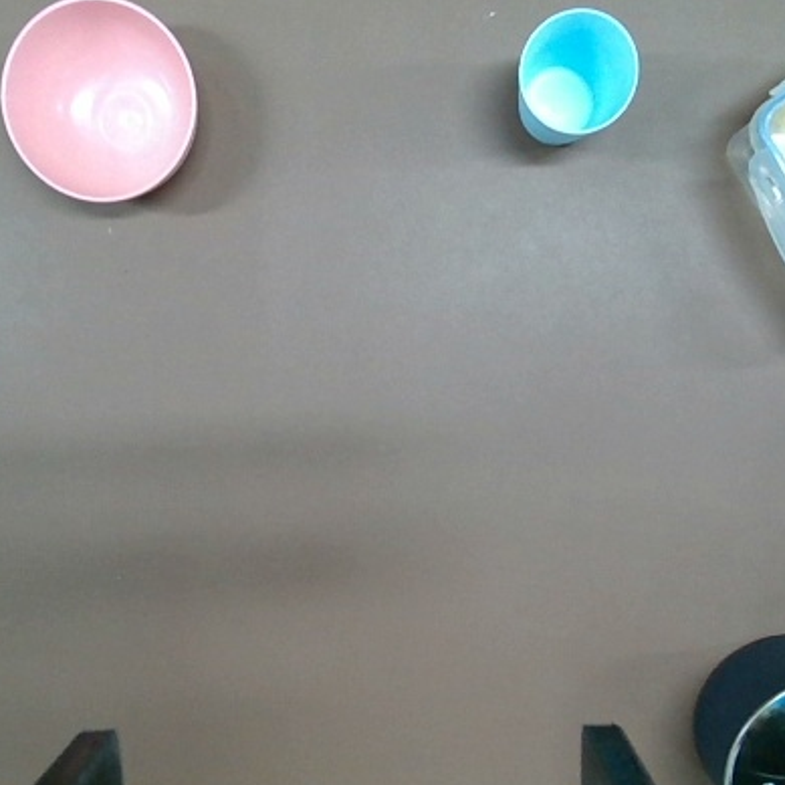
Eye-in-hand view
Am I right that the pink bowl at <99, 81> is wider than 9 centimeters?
Yes

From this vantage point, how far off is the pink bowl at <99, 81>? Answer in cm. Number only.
56.6

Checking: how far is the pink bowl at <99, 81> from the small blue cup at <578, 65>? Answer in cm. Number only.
34.4

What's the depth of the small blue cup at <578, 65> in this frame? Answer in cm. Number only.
53.7

